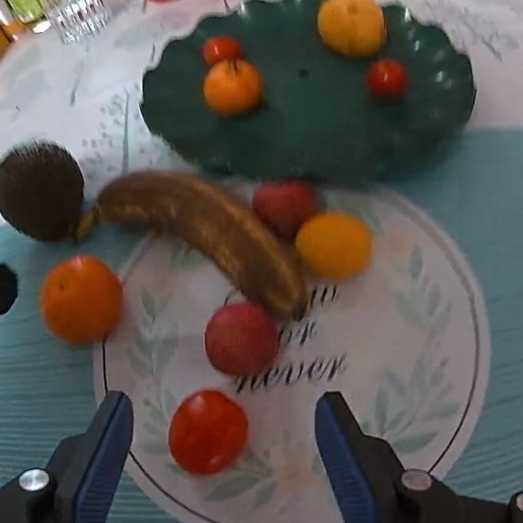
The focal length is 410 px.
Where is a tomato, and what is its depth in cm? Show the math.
Pixel: (208, 426)
Opposite edges: (175, 412), (238, 456)
Size in pixels = √((238 − 175)² + (456 − 412)²) = 77 px
True size ≈ 3.2 cm
Distance = focal length × true size ÷ size in pixels = 410 × 3.2 ÷ 77 = 17.0 cm
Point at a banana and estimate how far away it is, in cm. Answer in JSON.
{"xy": [182, 205], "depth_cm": 20.5}
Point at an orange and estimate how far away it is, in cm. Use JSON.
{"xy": [82, 293], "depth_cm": 19.6}
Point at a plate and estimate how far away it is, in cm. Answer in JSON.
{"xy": [320, 127], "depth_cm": 24.6}
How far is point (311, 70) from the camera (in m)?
0.27
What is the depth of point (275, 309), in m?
0.18
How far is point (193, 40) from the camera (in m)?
0.31
